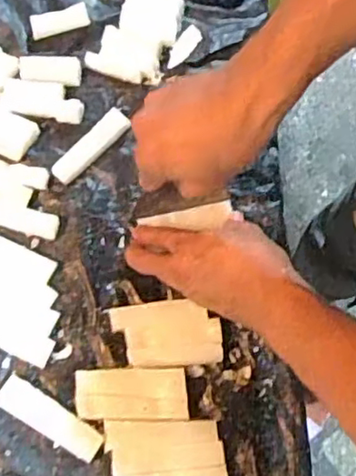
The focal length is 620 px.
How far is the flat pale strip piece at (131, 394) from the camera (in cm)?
54.9
